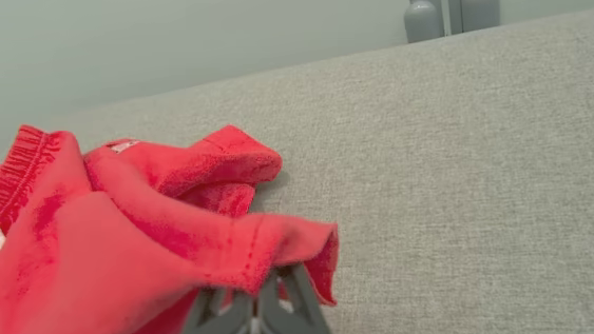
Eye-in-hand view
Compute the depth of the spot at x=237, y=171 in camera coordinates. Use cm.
29.0 cm

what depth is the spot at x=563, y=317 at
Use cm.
21.0 cm

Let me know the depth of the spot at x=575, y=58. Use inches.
12.9 in

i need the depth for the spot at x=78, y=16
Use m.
0.755 m

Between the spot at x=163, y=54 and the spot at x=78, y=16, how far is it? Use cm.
13.4 cm

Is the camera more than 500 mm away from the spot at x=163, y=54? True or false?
True

